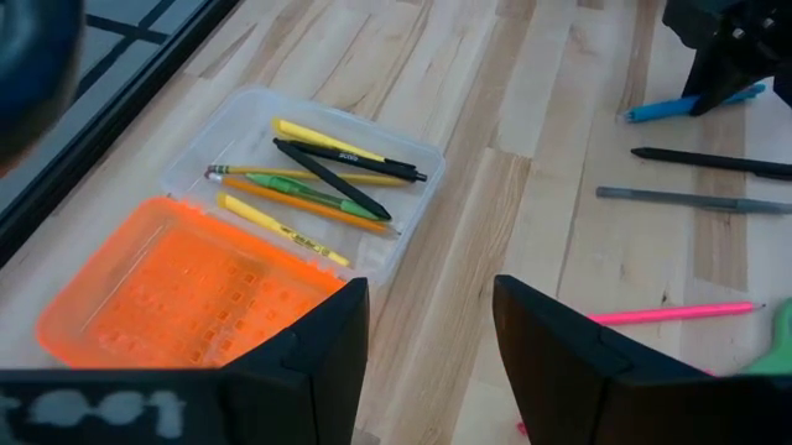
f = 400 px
Which side of the black pen at [314, 167] do I put my fingers on to slide it farther from the gripper, left or right, in the camera view?
right
In a horizontally flipped copy of this photo, which side of the pink pencil at [652, 315] would the green pen at [287, 186] be on: left or right?
right
If the camera were rotated 180 degrees about its viewing axis, would the black pen at [314, 167] appear to the left of the gripper?
no
Turn the picture a quarter turn counterclockwise: would the green pen at [287, 186] be below or above the pink pencil at [652, 315]?
below
